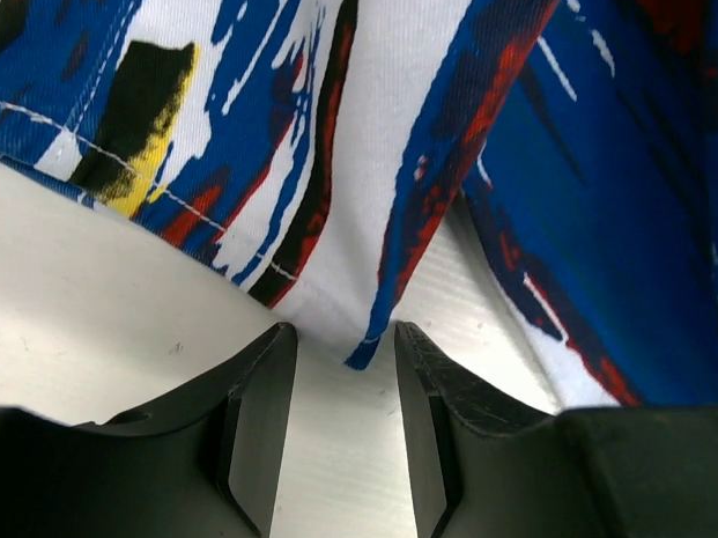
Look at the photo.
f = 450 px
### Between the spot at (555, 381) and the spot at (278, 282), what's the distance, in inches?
3.7 inches.

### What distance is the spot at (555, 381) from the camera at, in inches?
5.6 inches.

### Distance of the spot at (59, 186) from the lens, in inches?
5.3 inches.

